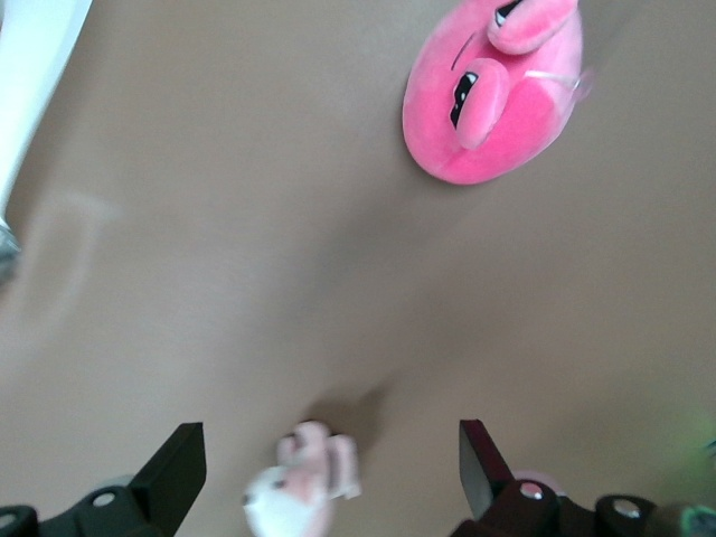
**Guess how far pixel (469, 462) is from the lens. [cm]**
14.0 cm

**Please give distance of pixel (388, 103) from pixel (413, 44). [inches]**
2.6 in

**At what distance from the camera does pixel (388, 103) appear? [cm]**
49.0 cm

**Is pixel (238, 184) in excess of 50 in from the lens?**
no

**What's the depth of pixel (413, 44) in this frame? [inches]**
18.3 in

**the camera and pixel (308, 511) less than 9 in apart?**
no

